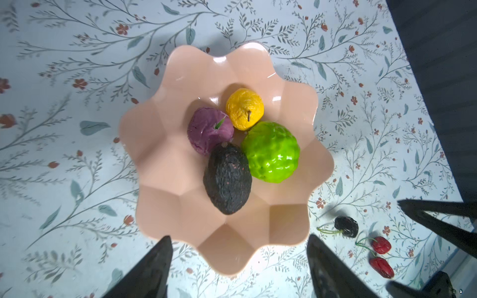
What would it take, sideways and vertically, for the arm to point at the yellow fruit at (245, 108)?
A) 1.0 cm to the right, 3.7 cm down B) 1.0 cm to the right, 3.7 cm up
B) 1.0 cm to the right, 3.7 cm up
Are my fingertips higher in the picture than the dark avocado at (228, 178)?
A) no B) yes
A) no
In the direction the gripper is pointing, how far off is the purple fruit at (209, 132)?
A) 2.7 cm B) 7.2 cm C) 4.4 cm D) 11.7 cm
D) 11.7 cm
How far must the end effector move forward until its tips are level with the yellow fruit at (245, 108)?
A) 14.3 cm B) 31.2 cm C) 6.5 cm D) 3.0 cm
A) 14.3 cm
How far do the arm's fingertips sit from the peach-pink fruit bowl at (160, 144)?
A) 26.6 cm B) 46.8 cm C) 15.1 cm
C) 15.1 cm
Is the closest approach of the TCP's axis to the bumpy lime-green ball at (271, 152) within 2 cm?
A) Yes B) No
B) No
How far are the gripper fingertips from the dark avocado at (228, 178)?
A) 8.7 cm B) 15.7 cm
A) 8.7 cm
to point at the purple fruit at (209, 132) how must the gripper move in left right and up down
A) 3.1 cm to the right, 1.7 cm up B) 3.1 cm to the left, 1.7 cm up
B) 3.1 cm to the left, 1.7 cm up
